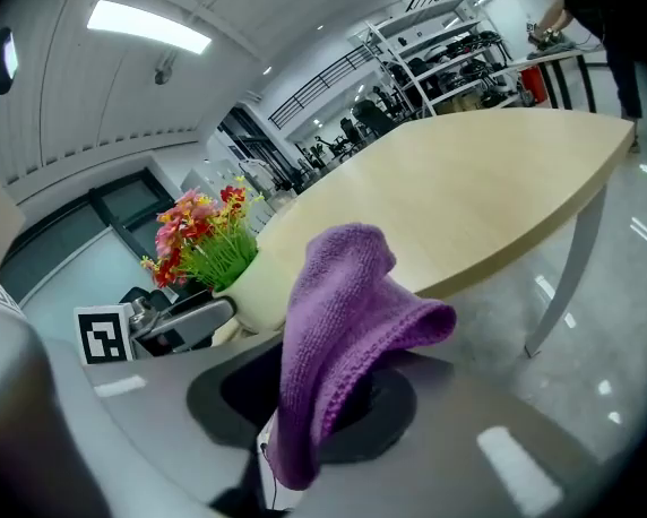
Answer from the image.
1. What's the camera's distance to the point at column 212, row 109, in meters?
about 1.97 m
2. Compute the depth of the point at column 208, row 180 in camera coordinates. Use meters.
about 1.75 m
3. Say how far the point at column 171, row 127 is from the point at column 364, row 114. Use meters.
about 2.90 m
4. Distance from camera: which is greater, the point at column 364, row 114 or the point at column 184, row 138?
the point at column 184, row 138
5. Is distance camera to the point at column 209, row 165 smaller than 3 m? Yes or no?
yes
6. how far between the point at column 184, row 138 and the point at column 208, row 180
Use meters.
about 1.46 m
7. Based on this photo, what's the distance between the point at column 173, row 187 and the point at column 212, row 109, in meters?
about 1.66 m
